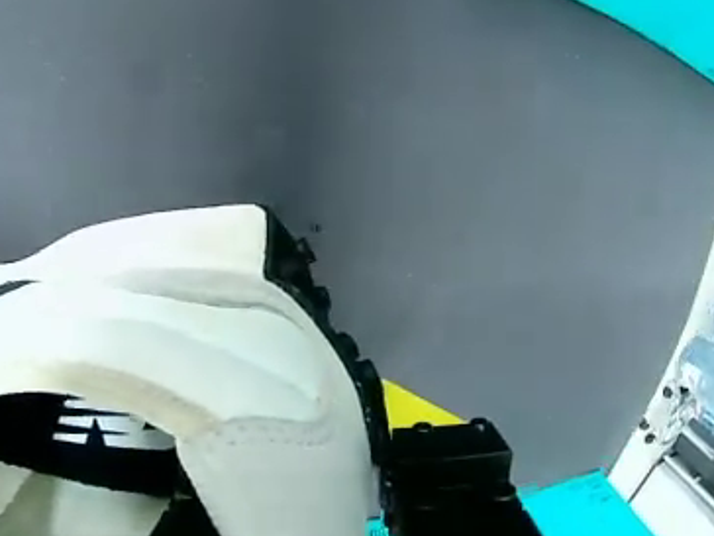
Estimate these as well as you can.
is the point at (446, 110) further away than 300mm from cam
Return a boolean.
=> false
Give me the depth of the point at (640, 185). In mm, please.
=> about 249mm
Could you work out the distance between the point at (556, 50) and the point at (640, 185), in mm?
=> about 124mm
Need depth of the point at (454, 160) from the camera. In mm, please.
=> about 215mm
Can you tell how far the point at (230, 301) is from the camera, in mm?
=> about 90mm
